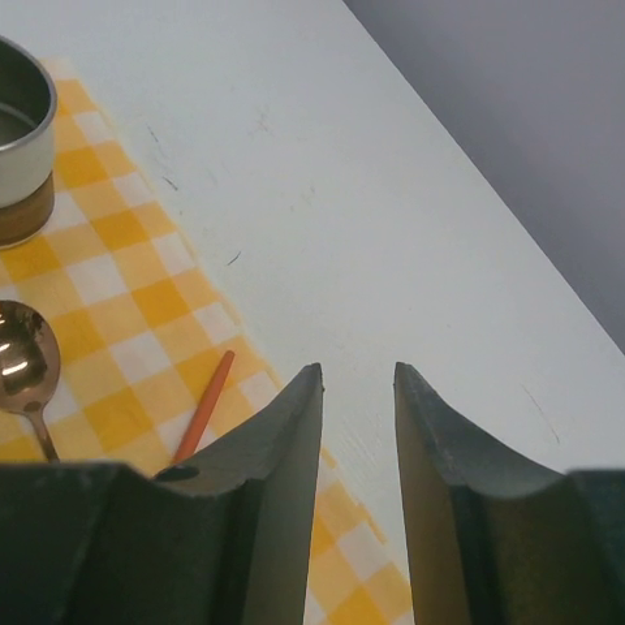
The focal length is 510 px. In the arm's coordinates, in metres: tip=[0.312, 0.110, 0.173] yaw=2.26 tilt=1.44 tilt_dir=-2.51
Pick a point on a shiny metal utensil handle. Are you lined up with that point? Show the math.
Shiny metal utensil handle: pixel (35, 417)
Where the gripper would land if lowered vertically: (244, 489)
Offset right in the picture: about -0.104 m
Offset up in the picture: about 0.021 m
Picture right, in the arm's axes = (cos(yaw), sin(yaw)) = (cos(2.26), sin(2.26)) = (-0.636, 0.772)
Picture up, in the arm's axes = (-sin(yaw), cos(yaw)) = (-0.772, -0.636)
Move = offset right * picture right + offset up * picture up = -0.104 * (-0.636, 0.772) + 0.021 * (-0.772, -0.636) = (0.050, -0.094) m
Target = tip + move = (0.312, 0.110) + (0.050, -0.094) = (0.362, 0.016) m
Length of the move = sqrt(0.050^2 + (-0.094)^2) = 0.106 m
Lined up (within 0.02 m)? 0.106 >= 0.02, so no
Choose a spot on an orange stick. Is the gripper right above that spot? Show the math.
Orange stick: pixel (211, 393)
Where the gripper would land if lowered vertically: (244, 489)
Offset right in the picture: about -0.026 m
Offset up in the picture: about 0.047 m
Picture right, in the arm's axes = (cos(yaw), sin(yaw)) = (cos(2.26), sin(2.26)) = (-0.636, 0.772)
Picture up, in the arm's axes = (-sin(yaw), cos(yaw)) = (-0.772, -0.636)
Move = offset right * picture right + offset up * picture up = -0.026 * (-0.636, 0.772) + 0.047 * (-0.772, -0.636) = (-0.020, -0.050) m
Target = tip + move = (0.312, 0.110) + (-0.020, -0.050) = (0.292, 0.060) m
Length of the move = sqrt((-0.020)^2 + (-0.050)^2) = 0.054 m
Lined up (within 0.02 m)? 0.054 >= 0.02, so no
